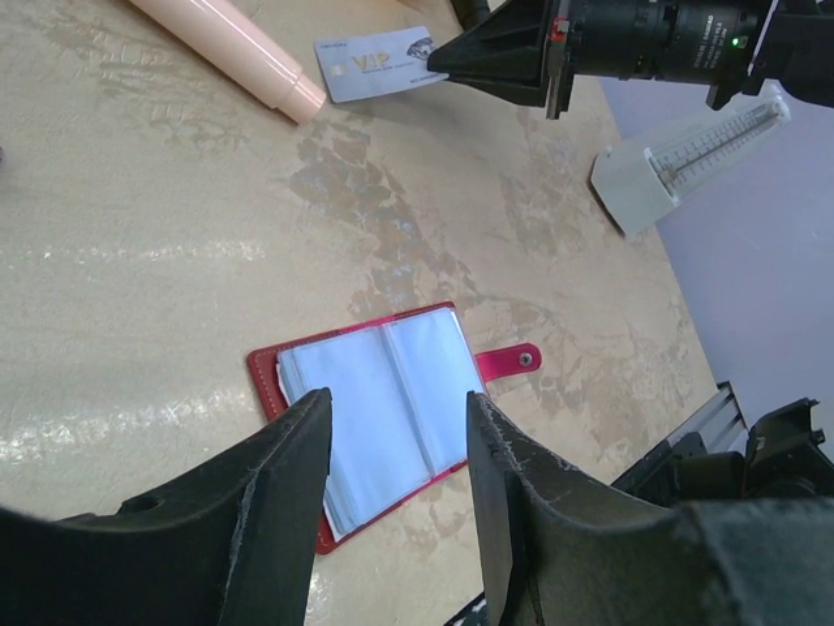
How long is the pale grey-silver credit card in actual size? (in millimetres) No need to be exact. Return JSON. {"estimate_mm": 75}
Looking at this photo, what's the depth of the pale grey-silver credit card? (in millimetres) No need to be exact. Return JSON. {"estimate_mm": 356}
